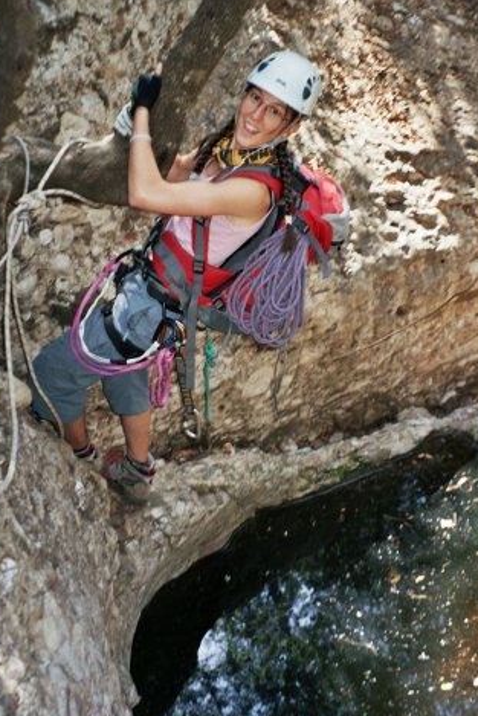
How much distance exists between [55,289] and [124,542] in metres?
1.70

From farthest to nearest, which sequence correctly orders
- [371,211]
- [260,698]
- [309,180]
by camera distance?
[371,211] → [260,698] → [309,180]

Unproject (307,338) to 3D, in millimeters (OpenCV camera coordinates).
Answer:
(515, -151, 6140)

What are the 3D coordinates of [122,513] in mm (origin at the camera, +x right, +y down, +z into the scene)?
(-769, 1028, 5471)

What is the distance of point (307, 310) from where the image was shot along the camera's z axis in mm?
5930

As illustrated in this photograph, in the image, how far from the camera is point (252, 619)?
5655mm

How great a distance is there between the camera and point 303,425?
6.56 m

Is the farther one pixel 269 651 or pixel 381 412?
pixel 381 412

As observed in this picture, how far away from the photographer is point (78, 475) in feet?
16.5

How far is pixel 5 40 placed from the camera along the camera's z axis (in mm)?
3265

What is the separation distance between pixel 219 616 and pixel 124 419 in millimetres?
1658

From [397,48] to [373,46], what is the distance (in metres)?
0.25

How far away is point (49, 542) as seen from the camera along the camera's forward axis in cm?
426

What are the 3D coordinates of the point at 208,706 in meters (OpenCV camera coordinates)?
(-0.19, 2.15, 5.20)

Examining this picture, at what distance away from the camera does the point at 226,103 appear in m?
5.96

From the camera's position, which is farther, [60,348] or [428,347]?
[428,347]

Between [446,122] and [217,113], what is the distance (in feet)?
6.99

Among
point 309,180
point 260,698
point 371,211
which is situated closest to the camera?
point 309,180

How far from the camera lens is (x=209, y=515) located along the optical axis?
227 inches

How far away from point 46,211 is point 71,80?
3.10 ft

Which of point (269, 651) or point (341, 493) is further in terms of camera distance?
point (341, 493)

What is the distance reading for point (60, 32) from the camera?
5374 mm

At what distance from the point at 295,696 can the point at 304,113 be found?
3570 millimetres
